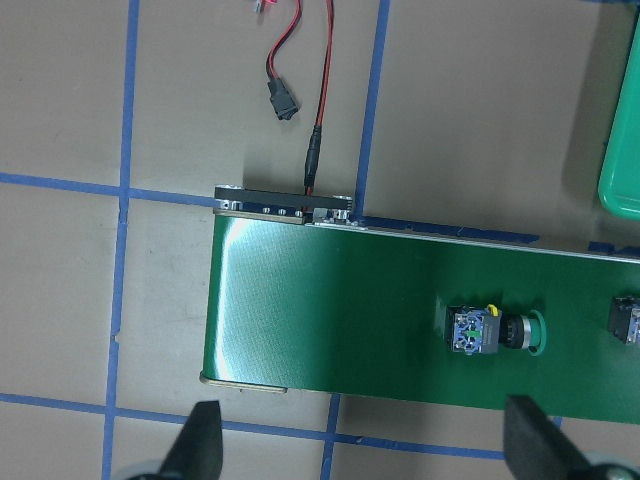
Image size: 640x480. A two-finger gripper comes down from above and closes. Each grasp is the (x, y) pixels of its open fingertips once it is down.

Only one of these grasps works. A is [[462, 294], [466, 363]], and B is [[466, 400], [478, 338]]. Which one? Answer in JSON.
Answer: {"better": "A", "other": "finger_hits_object"}

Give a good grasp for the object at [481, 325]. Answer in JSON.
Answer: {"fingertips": [[477, 287], [484, 368]]}

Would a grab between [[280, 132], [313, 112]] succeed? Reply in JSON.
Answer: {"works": false, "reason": "slips"}

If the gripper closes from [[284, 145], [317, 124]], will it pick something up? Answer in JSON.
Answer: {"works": false, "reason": "misses"}

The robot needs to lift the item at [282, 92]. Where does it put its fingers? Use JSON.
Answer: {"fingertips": [[262, 111], [299, 88]]}

